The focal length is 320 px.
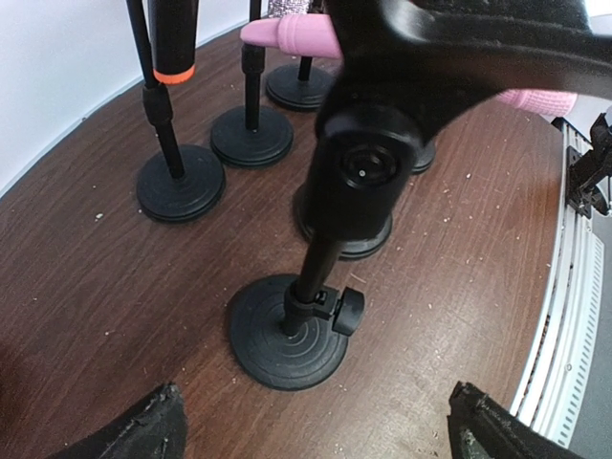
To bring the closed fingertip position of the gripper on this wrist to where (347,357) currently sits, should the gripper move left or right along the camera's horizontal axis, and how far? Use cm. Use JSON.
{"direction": "right", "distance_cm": 3.1}

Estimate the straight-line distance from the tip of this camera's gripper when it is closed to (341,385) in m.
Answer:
0.216

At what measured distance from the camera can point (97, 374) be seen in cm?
25.1

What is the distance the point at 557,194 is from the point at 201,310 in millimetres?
597

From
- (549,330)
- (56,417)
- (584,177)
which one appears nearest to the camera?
(56,417)

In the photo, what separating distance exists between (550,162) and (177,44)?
2.138ft

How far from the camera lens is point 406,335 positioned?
320 mm

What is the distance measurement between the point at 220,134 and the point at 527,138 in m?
0.569

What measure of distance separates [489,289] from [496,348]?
75 mm

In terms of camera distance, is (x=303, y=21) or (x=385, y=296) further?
(x=385, y=296)

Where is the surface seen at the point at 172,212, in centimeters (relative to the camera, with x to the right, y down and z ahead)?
(-15.4, -2.9, 32.7)

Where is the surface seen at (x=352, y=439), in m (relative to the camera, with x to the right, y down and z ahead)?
(0.036, 0.190, 0.265)

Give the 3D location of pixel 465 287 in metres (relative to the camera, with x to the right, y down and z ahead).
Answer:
(0.181, 0.058, 0.356)

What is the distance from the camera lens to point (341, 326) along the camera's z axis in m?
0.171

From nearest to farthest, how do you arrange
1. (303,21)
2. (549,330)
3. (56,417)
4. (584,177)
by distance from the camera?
1. (303,21)
2. (56,417)
3. (549,330)
4. (584,177)

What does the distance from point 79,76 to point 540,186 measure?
2.560ft

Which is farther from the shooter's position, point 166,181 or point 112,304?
point 166,181

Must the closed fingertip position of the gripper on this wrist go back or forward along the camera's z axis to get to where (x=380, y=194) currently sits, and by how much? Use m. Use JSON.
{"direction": "back", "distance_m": 0.028}

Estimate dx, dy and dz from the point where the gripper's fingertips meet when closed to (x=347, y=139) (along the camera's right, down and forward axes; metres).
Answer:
(0.005, -0.071, -0.038)

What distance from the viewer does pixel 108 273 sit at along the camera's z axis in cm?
29.9

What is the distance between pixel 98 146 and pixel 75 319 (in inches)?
9.56

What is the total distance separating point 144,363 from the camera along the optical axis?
26.7 centimetres

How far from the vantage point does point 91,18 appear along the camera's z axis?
1.023ft

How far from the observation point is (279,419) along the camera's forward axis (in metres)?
0.266

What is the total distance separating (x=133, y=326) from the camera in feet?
0.920

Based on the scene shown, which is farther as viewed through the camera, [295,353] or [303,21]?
[295,353]

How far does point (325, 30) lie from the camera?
0.179 meters
